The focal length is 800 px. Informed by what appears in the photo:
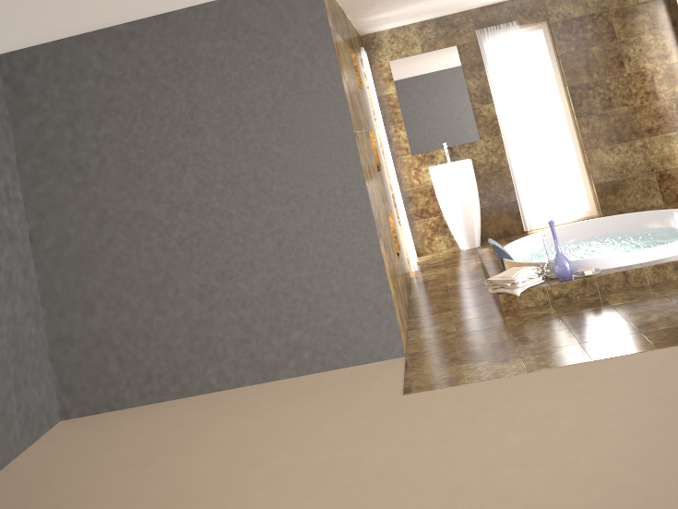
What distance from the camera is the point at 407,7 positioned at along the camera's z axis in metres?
7.44

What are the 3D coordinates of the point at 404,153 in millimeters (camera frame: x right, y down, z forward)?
(735, -1099, 8958)

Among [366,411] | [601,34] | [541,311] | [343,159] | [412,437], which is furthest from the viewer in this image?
[601,34]

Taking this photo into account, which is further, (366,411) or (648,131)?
(648,131)

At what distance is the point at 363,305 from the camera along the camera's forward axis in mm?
5348

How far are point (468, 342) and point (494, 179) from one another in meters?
3.88

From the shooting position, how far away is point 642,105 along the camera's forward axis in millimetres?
8615

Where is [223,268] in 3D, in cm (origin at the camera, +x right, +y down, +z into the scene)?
(-76, 8, 541)

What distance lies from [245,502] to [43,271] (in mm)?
2547

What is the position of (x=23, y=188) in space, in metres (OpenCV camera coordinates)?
(-2.17, -0.43, 5.47)

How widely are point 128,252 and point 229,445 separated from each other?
159 cm

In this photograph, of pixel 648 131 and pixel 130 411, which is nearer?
pixel 130 411

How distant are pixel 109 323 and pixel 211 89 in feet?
5.56

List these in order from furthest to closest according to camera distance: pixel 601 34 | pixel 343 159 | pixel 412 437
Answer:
pixel 601 34 → pixel 343 159 → pixel 412 437

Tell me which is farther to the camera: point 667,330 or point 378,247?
point 378,247

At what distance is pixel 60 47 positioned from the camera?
17.4 feet

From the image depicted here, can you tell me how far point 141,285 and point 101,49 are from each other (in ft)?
5.29

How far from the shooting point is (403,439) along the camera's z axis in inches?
160

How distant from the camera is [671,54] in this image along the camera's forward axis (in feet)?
27.9

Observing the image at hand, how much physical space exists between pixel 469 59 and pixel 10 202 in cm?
530

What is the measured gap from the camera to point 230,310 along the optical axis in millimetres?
5447

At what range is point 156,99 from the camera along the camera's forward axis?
17.3 ft

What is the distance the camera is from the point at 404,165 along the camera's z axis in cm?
897
